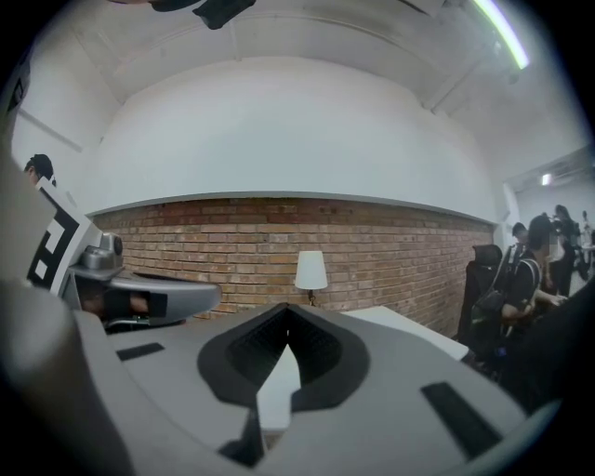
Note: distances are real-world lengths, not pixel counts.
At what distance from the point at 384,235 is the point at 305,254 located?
60.0 cm

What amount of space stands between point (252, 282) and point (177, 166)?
0.82 meters

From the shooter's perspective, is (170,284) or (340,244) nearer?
(170,284)

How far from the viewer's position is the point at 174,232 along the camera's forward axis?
749 millimetres

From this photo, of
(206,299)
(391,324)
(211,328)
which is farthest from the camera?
(391,324)

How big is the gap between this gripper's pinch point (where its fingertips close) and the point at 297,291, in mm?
714

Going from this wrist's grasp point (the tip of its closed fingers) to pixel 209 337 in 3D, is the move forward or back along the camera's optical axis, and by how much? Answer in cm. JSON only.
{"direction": "back", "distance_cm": 5.2}

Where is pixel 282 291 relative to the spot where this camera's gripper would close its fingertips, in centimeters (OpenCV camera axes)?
(-5.1, 25.2, 66.0)

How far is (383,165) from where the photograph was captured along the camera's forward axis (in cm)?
75.1

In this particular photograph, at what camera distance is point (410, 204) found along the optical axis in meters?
0.79

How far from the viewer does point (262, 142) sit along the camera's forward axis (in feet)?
2.27

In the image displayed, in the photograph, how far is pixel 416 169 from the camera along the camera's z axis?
0.78 m

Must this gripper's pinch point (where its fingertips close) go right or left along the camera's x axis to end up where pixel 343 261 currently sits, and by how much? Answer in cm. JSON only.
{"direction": "right", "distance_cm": 31.3}

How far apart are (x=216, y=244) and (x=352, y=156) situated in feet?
3.15

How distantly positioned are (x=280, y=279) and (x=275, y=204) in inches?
16.95

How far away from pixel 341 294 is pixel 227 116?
1.32 m

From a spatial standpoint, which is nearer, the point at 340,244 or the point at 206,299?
the point at 206,299

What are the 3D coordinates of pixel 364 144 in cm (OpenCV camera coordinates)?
(46.9, -60.4, 75.6)

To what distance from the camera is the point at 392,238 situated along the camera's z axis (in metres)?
0.85

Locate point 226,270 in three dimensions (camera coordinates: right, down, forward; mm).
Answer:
(-379, 186, 755)

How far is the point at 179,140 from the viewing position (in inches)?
25.40

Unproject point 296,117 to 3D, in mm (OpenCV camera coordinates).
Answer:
(23, -756, 727)

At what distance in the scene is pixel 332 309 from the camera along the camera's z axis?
0.78 m

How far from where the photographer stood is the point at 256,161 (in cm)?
68.0

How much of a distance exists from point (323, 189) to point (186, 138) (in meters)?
0.91

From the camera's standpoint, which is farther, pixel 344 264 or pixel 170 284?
pixel 344 264

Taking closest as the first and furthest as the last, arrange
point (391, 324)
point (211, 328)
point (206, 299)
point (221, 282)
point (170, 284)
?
point (211, 328) < point (170, 284) < point (206, 299) < point (391, 324) < point (221, 282)
